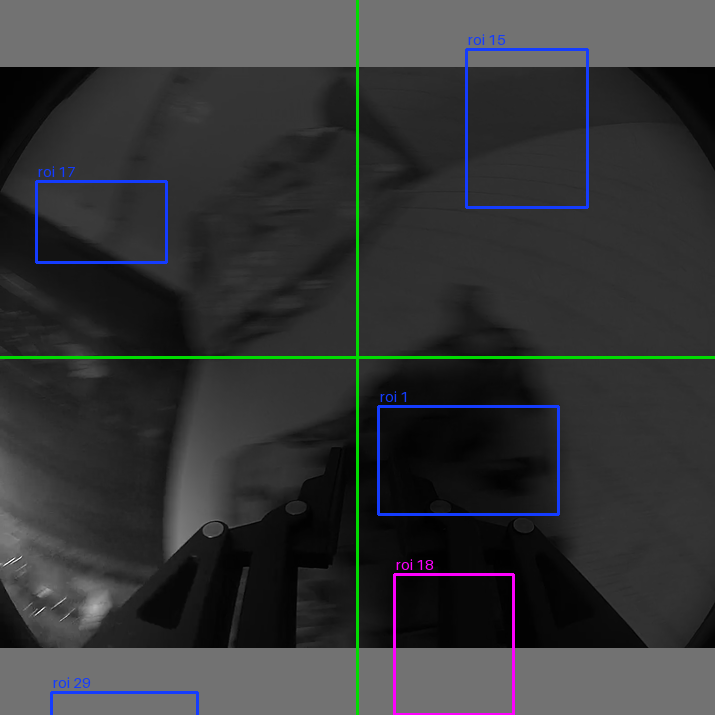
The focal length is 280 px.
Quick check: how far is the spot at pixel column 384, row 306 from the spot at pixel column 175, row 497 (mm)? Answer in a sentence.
The spot at pixel column 384, row 306 and the spot at pixel column 175, row 497 are 537 millimeters apart.
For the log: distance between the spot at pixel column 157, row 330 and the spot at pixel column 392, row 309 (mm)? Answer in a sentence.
distance from the spot at pixel column 157, row 330 to the spot at pixel column 392, row 309 is roughly 957 millimeters
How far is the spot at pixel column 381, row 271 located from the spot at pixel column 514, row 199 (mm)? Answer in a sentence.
As the crow flies, the spot at pixel column 381, row 271 to the spot at pixel column 514, row 199 is 149 millimeters.
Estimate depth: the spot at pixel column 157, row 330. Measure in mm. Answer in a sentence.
The spot at pixel column 157, row 330 is at a depth of 785 millimeters.
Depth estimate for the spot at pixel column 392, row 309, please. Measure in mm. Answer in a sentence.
Looking through the camera, the spot at pixel column 392, row 309 is about 221 millimeters away.
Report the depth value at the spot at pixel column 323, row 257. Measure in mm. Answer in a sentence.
In camera coordinates, the spot at pixel column 323, row 257 has a depth of 291 millimeters.
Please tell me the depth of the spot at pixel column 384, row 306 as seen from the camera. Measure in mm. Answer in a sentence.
From where the picture was taken, the spot at pixel column 384, row 306 is about 227 millimeters away.
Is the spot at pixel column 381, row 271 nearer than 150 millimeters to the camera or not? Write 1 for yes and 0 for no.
0
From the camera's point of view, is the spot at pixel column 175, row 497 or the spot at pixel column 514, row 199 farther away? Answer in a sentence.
Depth comparison of the spot at pixel column 514, row 199 and the spot at pixel column 175, row 497: the farther is the spot at pixel column 175, row 497.
